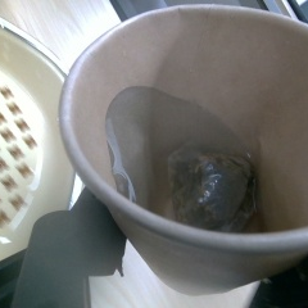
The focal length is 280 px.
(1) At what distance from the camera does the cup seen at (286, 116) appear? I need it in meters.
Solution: That's 0.091 m.
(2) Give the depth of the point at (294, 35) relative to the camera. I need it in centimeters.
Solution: Its depth is about 8.0 cm.
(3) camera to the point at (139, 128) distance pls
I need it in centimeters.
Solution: Somewhere near 10.7 cm.
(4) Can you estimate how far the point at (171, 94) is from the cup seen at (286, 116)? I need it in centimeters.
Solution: Around 4.3 cm.
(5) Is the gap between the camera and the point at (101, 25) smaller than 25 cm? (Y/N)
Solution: N
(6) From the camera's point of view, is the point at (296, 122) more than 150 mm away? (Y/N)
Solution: N
